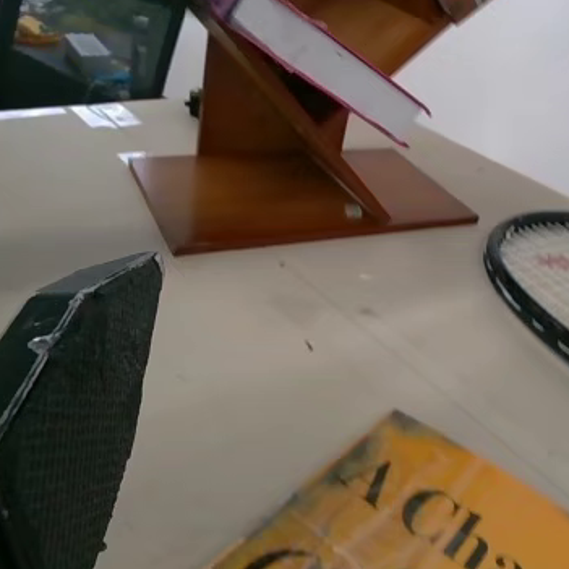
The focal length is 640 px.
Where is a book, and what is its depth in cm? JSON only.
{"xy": [284, 28], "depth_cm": 36.3}
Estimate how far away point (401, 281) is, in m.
0.495
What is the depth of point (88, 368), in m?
0.075
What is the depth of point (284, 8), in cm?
35.9
